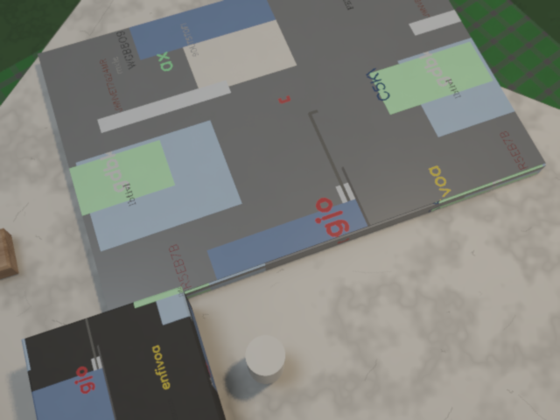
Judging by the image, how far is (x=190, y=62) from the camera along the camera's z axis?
35.0cm

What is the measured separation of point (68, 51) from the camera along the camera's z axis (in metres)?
0.352

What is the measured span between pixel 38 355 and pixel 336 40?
22.9 centimetres

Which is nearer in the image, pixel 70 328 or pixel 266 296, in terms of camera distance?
pixel 70 328

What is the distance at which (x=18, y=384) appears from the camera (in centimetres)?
29.3

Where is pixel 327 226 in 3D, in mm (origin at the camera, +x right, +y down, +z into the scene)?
(24, 8, 314)

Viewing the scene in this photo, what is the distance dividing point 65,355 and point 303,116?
171 mm

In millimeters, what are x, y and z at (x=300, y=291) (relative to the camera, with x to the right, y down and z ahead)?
(10, 41, 312)

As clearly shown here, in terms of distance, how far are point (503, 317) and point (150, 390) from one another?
6.85 inches

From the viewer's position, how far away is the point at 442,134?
1.098 feet

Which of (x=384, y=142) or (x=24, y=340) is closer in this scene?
(x=24, y=340)

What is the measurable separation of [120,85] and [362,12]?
0.481ft

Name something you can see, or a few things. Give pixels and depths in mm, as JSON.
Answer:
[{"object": "book", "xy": [273, 134], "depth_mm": 333}]

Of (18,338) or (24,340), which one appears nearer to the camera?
(24,340)

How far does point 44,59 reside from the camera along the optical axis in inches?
13.78

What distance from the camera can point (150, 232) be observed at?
31.1cm

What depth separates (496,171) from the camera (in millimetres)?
326

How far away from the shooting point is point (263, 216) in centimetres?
31.5
